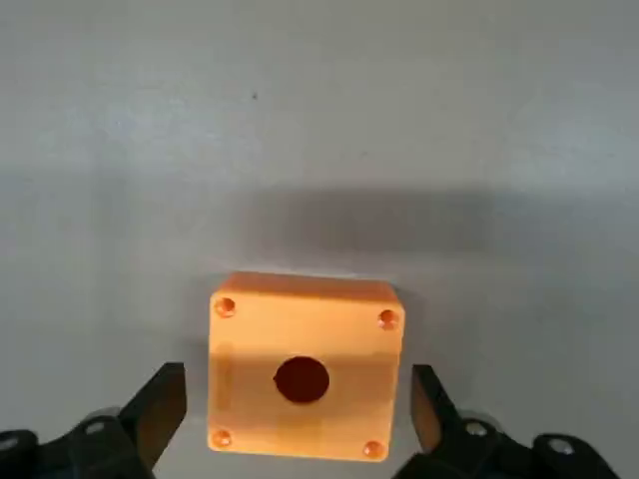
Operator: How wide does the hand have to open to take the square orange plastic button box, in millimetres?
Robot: ~75 mm
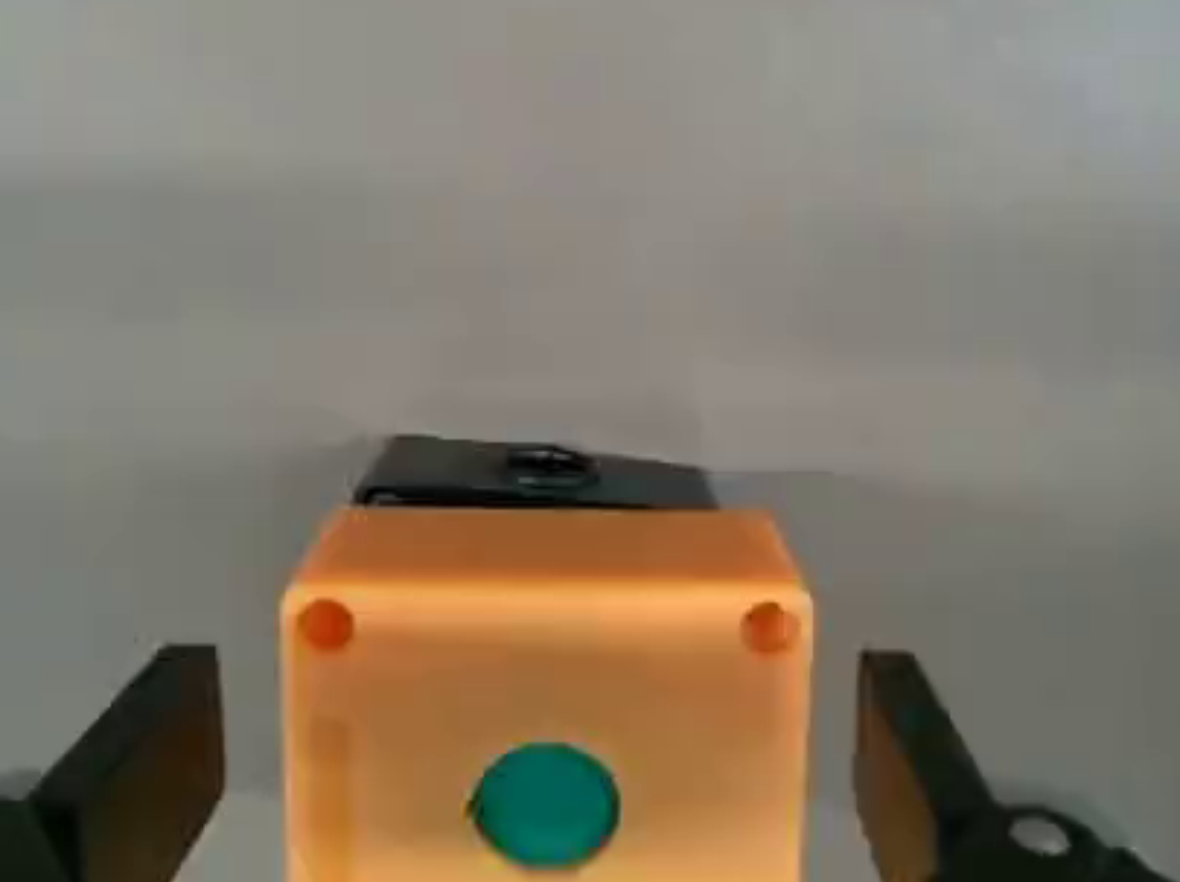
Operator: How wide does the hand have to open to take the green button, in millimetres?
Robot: ~19 mm
